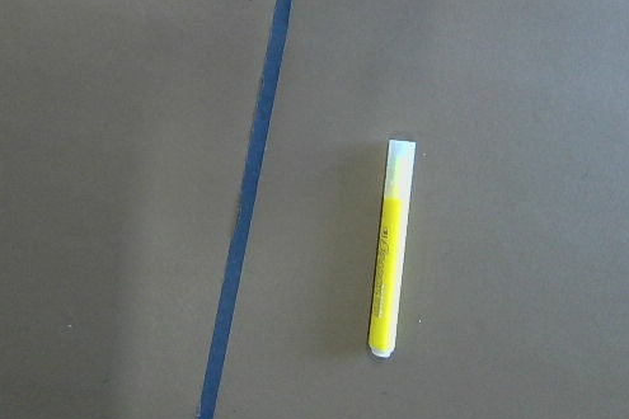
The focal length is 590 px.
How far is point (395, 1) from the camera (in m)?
0.36
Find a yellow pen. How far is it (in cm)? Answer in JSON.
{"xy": [402, 150], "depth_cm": 35.8}
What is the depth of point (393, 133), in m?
0.36
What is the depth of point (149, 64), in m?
0.36
